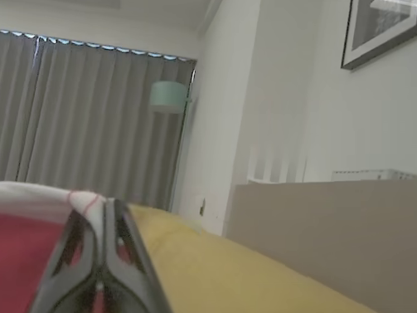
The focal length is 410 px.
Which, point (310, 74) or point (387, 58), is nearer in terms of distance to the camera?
point (387, 58)

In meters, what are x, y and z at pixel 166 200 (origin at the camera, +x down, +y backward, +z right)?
(0.412, -3.841, -0.392)

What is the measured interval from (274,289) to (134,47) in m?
3.608

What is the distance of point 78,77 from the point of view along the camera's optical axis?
3825 mm

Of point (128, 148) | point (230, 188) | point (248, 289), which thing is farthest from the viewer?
point (128, 148)

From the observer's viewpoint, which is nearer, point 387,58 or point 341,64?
point 387,58

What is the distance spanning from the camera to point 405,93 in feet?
4.536

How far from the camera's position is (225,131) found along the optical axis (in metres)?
2.262

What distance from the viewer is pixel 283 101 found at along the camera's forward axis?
6.655 ft

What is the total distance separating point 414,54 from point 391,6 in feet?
0.718

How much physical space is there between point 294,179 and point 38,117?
105.26 inches

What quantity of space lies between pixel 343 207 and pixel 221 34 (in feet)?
7.323

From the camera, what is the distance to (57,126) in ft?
12.205

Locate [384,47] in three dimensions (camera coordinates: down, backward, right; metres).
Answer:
(-0.348, -1.516, 0.545)

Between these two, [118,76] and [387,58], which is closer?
[387,58]

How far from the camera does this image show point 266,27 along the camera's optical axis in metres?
2.067

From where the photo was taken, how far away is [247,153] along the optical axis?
6.422 ft

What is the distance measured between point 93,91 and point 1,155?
1085 mm

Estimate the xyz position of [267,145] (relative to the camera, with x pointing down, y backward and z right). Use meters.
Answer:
(-0.045, -1.979, 0.250)

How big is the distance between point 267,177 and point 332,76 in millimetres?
487

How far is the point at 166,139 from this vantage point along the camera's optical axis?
393.2 centimetres

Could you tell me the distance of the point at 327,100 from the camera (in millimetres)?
1880

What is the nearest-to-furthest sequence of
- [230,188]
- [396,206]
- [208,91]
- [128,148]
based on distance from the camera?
1. [396,206]
2. [230,188]
3. [208,91]
4. [128,148]
